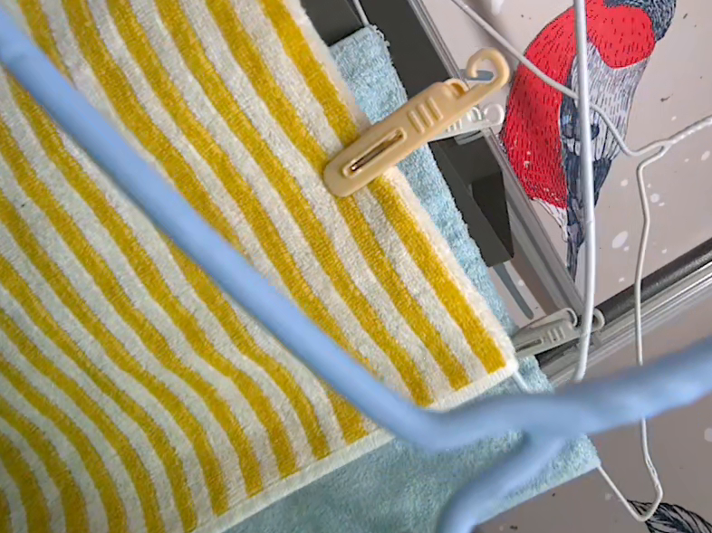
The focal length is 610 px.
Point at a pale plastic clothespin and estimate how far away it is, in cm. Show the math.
Position in the image: (444, 101)
Opposite edges: (327, 185), (507, 61)
Size in pixels = sqrt((507 - 327)**2 + (185 - 61)**2) = 219 px
True size ~ 7.7 cm
Depth = focal length * true size / size in pixels = 610 * 7.7 / 219 = 21.4 cm
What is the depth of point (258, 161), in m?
0.222
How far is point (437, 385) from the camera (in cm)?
23.9
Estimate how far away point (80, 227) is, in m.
0.228
